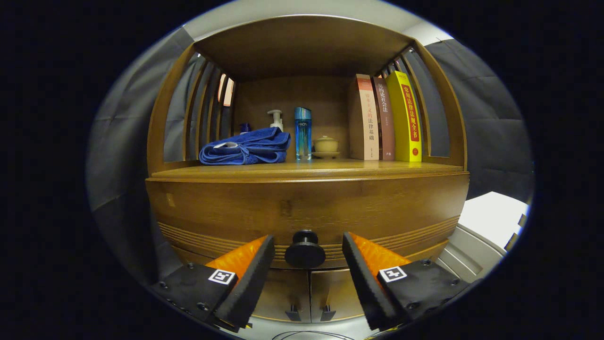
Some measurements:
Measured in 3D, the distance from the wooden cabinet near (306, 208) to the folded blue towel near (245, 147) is eighteen centimetres.
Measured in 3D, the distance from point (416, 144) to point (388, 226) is twenty-four centimetres.
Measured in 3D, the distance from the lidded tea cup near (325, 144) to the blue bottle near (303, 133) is eight centimetres.
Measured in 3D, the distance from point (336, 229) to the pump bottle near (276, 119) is forty-three centimetres.
